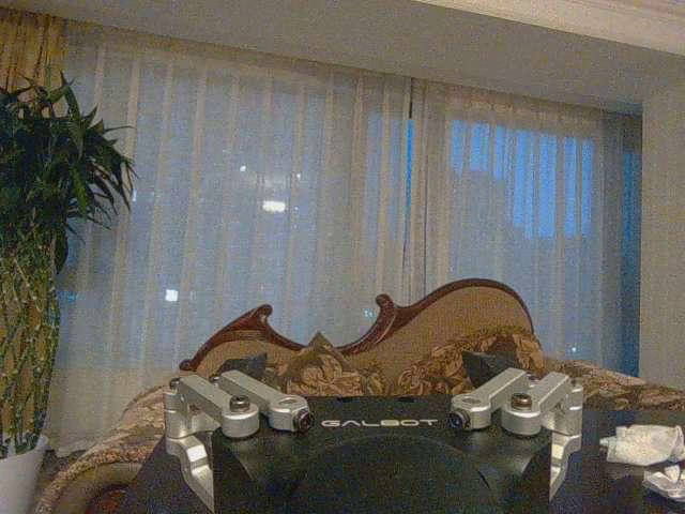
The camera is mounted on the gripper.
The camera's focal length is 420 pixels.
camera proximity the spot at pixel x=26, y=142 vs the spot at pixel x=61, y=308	The spot at pixel x=26, y=142
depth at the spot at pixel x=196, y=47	8.3 feet
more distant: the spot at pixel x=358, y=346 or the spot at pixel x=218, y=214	The spot at pixel x=218, y=214
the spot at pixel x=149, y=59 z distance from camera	8.1 feet
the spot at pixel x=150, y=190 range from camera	8.0 feet
